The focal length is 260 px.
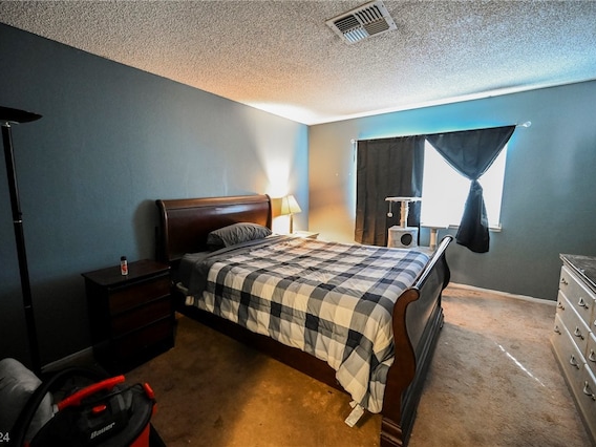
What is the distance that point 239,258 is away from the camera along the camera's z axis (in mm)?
2498

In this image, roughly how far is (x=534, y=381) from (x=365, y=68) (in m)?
2.84

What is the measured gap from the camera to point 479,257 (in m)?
3.53

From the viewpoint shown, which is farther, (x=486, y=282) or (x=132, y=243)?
(x=486, y=282)

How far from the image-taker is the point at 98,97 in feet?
7.01

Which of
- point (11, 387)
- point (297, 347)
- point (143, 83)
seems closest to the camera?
point (11, 387)

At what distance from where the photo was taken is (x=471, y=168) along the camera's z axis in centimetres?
345

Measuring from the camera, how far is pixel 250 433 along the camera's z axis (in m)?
1.49

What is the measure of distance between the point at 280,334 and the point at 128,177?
1.94 meters

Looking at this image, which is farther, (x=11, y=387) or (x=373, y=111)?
(x=373, y=111)

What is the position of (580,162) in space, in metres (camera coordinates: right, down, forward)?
(3.02, -0.66, 2.94)

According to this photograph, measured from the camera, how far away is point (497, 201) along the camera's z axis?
3435 mm

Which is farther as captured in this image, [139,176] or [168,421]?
[139,176]

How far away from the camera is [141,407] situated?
95cm

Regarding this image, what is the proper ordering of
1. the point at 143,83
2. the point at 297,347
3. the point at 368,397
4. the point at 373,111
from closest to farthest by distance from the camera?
1. the point at 368,397
2. the point at 297,347
3. the point at 143,83
4. the point at 373,111

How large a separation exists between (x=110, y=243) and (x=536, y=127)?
463 cm

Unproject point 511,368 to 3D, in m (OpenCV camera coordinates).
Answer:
(1.64, 1.12, 2.09)

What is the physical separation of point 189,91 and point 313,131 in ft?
7.88

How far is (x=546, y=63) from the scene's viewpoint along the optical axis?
2439mm

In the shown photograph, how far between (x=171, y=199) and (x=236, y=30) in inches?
65.1

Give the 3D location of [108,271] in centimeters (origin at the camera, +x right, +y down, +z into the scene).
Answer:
(-153, 39, 208)

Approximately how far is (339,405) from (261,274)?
1008mm

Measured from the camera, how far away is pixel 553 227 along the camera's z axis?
3109mm
